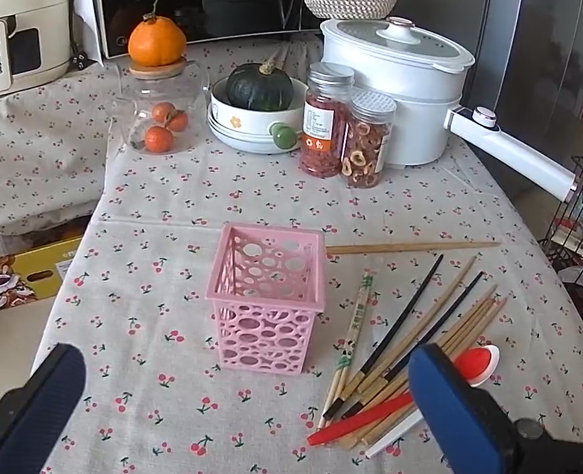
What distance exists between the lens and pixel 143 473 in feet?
0.748

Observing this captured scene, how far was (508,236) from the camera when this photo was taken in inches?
18.43

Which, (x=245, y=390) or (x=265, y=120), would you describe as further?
(x=265, y=120)

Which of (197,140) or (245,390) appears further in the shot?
(197,140)

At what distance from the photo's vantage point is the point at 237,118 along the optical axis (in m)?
0.500

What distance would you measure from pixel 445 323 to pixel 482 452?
0.316 metres

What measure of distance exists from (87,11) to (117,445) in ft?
2.025

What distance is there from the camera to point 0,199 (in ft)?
1.785

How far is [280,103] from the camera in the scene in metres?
0.525

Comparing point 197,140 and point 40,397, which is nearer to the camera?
point 40,397

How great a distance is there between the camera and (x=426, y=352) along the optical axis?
0.333 ft

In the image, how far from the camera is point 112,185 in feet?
1.534

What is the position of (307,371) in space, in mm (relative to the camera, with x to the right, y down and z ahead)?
(15, 113, 313)

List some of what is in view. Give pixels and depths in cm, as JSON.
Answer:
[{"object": "white electric pot", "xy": [395, 88], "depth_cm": 45.9}, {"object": "green squash", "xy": [260, 107], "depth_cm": 51.6}, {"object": "pink perforated utensil holder", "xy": [266, 301], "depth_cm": 24.2}, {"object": "red spoon", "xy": [388, 406], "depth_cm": 28.3}]

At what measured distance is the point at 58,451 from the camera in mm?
224

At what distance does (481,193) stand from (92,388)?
56.0 cm

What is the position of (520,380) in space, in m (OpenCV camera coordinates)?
(0.228, 0.137, 0.311)

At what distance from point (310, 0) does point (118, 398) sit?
0.606 m
